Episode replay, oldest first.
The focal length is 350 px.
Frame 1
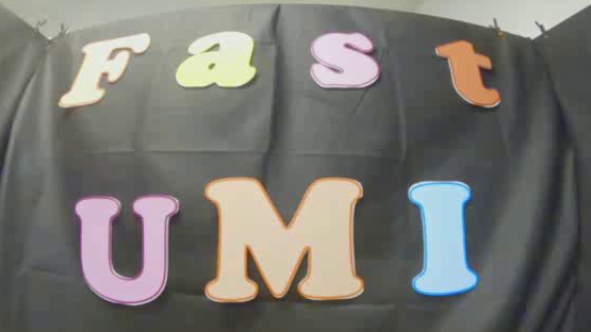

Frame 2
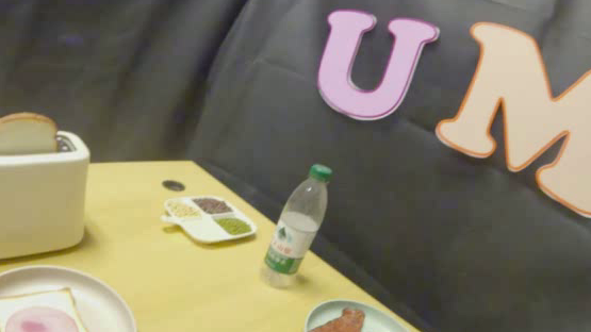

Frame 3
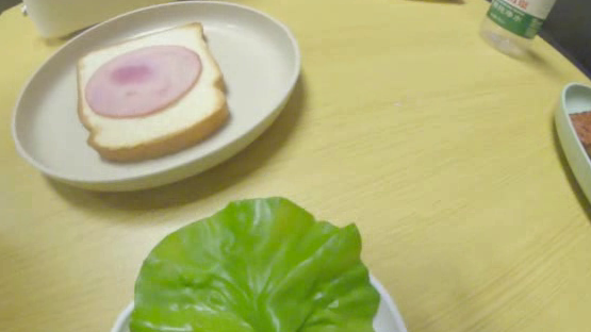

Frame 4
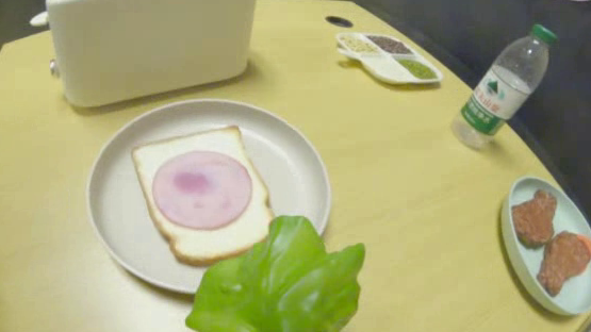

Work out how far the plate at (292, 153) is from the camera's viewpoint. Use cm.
33.8
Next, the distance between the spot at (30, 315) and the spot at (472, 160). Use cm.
53.4
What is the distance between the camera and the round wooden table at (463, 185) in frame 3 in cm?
21.1
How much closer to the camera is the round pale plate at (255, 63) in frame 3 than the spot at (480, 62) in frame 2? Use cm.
30.6
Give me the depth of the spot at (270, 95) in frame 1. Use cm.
85.9
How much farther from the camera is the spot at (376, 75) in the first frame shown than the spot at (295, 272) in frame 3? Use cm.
75.6
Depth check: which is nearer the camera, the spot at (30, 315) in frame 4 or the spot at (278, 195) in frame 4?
spot at (30, 315) in frame 4
